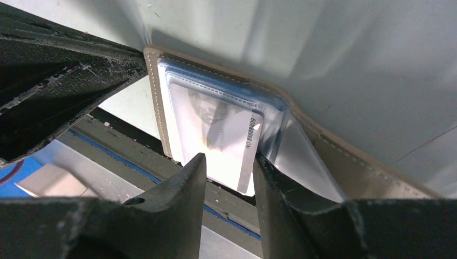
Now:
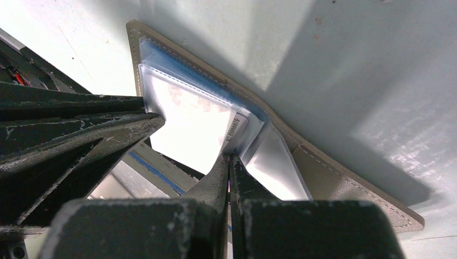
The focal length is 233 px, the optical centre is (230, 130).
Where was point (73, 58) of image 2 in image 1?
hidden
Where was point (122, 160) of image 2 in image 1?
[97, 163]
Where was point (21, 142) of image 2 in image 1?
out of view
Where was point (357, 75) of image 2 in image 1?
out of view
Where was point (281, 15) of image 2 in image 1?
out of view
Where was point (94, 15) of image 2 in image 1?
out of view
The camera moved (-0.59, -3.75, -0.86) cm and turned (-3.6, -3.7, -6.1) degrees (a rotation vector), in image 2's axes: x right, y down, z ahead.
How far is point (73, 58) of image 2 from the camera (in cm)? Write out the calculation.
Match in image 1: hidden, so can't triangulate
Estimated depth ≈ 19.3 cm
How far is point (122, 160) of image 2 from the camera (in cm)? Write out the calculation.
Match in image 1: (97, 163)
Lens distortion: small
Corrected for the turn = (97, 163) rotated by (3.6, 3.7, 6.1) degrees = (115, 134)
Disparity in y = 134 - 160 = -26 px
Pixels from centre = 134 - 130 = 4 px
Depth = (focal length · move down - pixels from centre · move ahead) / disparity = (233 · (-3.75) - 4 · (-0.86)) / (-26) = (-873.75 - (-3.44)) / (-26) = -870.31 / (-26) = 33.5 cm
